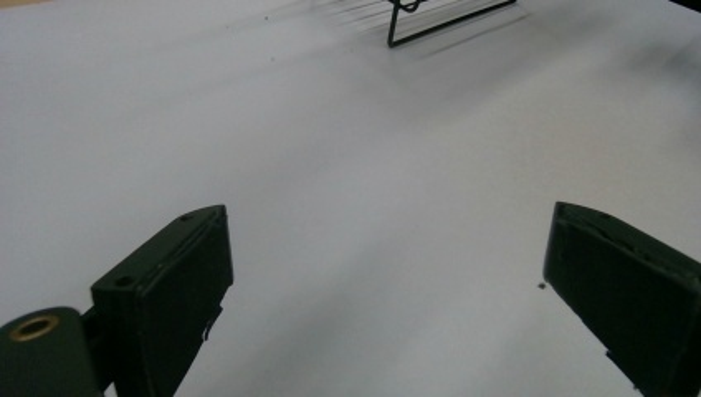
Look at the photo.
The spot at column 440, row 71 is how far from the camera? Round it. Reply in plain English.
The spot at column 440, row 71 sits 29 centimetres from the camera.
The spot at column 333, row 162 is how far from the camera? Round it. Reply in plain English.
The spot at column 333, row 162 sits 21 centimetres from the camera.
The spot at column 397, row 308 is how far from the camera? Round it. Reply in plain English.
The spot at column 397, row 308 sits 16 centimetres from the camera.
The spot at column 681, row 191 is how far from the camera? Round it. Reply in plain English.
The spot at column 681, row 191 sits 23 centimetres from the camera.
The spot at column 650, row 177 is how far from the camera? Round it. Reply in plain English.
The spot at column 650, row 177 sits 23 centimetres from the camera.
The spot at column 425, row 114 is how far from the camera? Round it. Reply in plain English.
The spot at column 425, row 114 sits 25 centimetres from the camera.
